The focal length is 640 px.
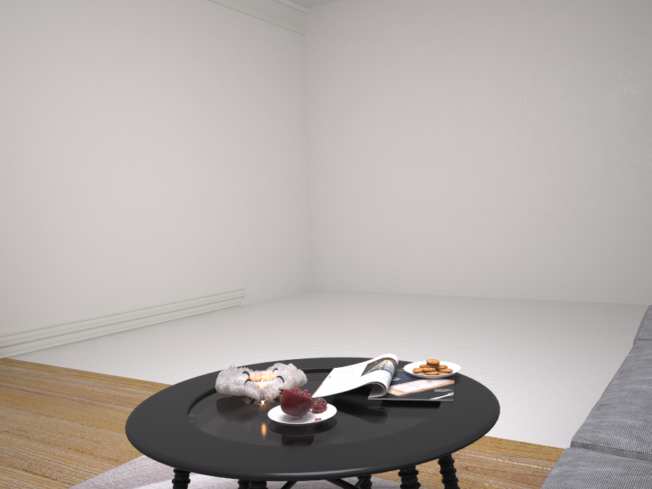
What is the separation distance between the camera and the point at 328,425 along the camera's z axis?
1.51 m

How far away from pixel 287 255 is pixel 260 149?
3.93 feet

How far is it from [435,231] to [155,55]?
10.4 feet

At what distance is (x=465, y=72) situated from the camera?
6.31 meters

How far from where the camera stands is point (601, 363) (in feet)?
12.0

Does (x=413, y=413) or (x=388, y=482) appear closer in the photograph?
(x=413, y=413)

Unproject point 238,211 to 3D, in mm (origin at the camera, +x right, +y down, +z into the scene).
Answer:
(-867, -327, 6394)

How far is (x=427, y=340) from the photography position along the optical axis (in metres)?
4.46

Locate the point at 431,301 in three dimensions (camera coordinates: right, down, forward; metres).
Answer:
(1.03, 0.55, 6.22)

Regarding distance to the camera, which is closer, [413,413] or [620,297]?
[413,413]

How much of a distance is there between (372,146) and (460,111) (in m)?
1.05

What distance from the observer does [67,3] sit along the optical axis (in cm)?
480

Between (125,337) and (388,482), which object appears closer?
(388,482)

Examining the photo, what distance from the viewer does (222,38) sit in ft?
20.3

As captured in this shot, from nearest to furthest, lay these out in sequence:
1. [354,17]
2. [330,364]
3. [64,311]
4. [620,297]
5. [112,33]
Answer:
1. [330,364]
2. [64,311]
3. [112,33]
4. [620,297]
5. [354,17]

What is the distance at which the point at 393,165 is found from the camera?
6.82 meters

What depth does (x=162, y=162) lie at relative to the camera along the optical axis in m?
5.57

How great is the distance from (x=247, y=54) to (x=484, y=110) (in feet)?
7.99

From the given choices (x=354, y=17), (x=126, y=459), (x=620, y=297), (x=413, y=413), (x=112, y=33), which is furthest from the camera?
(x=354, y=17)

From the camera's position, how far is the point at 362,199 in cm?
706

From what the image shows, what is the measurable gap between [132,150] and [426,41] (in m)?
3.16

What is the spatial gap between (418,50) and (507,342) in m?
3.52

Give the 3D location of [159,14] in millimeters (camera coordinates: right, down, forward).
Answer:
(-1424, -1970, 5537)
